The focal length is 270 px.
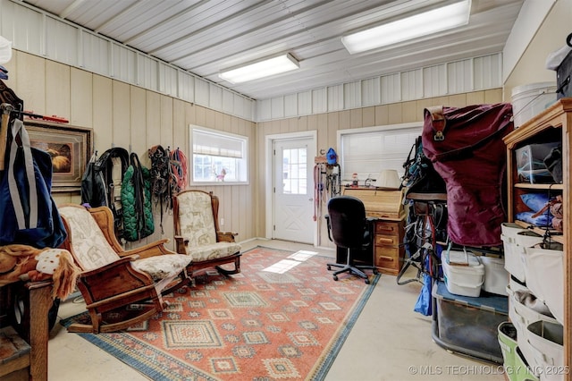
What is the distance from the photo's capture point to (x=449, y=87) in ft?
13.2

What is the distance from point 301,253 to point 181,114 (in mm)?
3125

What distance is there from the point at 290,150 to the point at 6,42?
14.1ft

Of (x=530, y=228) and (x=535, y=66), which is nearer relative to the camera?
(x=530, y=228)

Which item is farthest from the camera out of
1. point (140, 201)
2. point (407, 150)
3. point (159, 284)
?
point (407, 150)

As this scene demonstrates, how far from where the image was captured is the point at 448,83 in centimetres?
401

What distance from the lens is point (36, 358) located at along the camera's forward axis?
1.37 meters

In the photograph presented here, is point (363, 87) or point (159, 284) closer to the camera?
point (159, 284)

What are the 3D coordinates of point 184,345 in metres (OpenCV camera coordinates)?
(-0.79, 1.21, 2.07)

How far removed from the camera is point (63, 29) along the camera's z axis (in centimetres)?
293

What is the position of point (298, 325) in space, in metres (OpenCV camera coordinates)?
(0.12, 1.21, 2.38)

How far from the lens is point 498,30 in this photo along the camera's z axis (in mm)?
3109

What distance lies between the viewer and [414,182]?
7.55 feet

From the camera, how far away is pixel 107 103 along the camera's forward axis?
3336mm

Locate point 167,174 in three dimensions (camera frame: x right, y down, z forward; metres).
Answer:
(-1.73, -0.23, 3.87)

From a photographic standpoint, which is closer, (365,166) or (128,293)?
(128,293)

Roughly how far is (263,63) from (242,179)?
245cm

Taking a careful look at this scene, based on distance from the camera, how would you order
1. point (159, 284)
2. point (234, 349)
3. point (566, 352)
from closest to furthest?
point (566, 352)
point (234, 349)
point (159, 284)

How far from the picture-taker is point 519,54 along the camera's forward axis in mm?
2787

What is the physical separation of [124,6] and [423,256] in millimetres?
3882

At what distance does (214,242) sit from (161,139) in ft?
5.74

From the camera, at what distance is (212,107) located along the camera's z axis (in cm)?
484

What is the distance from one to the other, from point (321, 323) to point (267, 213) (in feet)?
11.8
